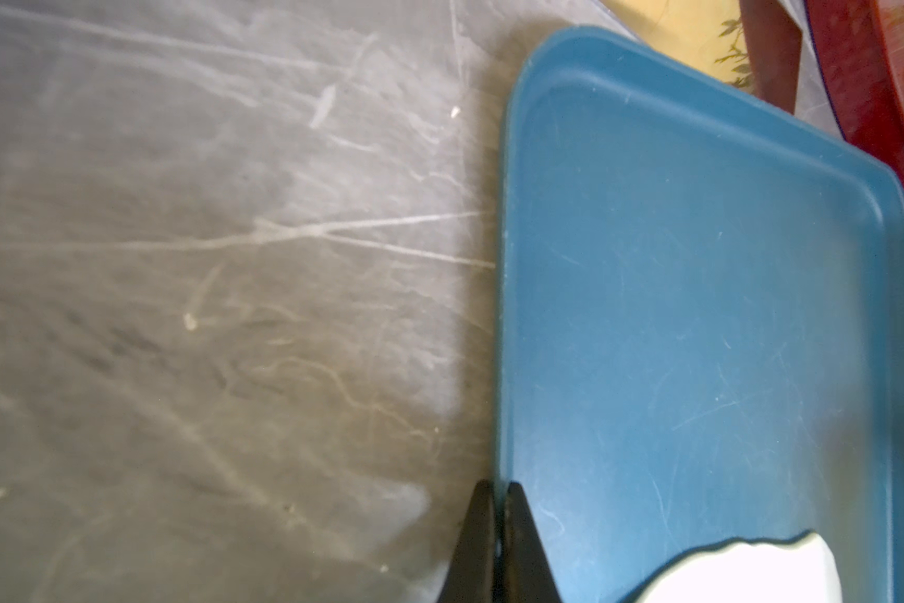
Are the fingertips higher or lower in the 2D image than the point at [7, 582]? The fingertips are higher in the 2D image.
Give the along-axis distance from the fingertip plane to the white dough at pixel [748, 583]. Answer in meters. Approx. 0.013 m.
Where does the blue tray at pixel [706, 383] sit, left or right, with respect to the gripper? I'd say right.
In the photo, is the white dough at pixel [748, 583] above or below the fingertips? In the photo, the white dough at pixel [748, 583] is below the fingertips.
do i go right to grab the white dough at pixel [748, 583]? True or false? true
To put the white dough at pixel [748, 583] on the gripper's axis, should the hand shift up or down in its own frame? You'd move down.
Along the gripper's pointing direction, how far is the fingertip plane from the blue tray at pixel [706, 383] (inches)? The blue tray at pixel [706, 383]: 1.7 in.
